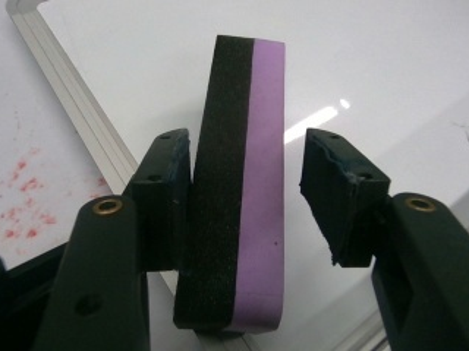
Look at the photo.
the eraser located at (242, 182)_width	3.0 cm
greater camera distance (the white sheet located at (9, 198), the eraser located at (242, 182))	The white sheet
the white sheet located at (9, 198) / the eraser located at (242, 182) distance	12.7 cm
